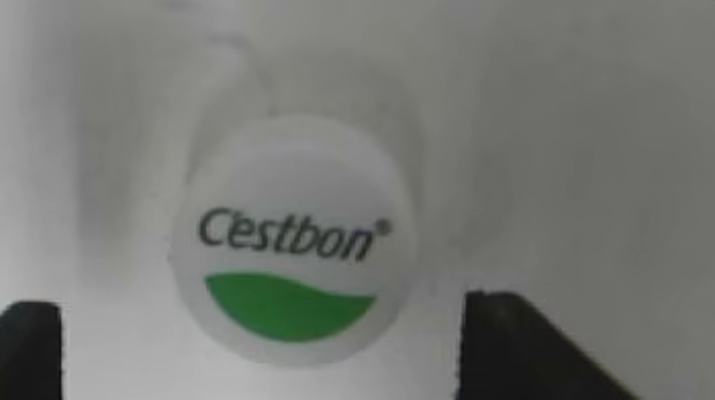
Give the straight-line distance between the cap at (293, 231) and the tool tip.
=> roughly 3 centimetres
